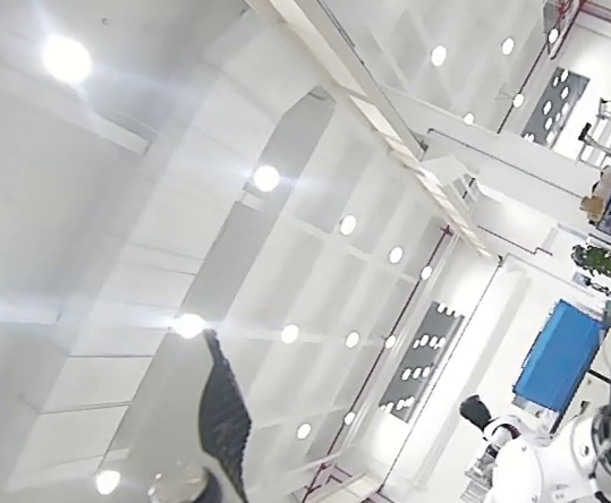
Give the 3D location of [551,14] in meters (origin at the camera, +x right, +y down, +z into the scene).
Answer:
(3.283, -3.276, 6.922)

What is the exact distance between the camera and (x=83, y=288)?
4.256 m

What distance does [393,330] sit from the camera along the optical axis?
719.2 centimetres

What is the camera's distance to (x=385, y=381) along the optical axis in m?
7.058

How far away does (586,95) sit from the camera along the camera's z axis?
6503mm

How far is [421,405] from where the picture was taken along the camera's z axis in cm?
676.2

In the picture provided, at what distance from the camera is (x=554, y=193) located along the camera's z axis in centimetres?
555.5

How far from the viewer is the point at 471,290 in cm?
682.0

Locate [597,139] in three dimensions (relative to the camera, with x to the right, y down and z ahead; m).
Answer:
(3.627, -1.475, 6.219)

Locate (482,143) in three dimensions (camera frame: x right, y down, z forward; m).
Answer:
(1.978, -1.260, 5.878)

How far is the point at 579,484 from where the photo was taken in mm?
391

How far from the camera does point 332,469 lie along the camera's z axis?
7113 mm
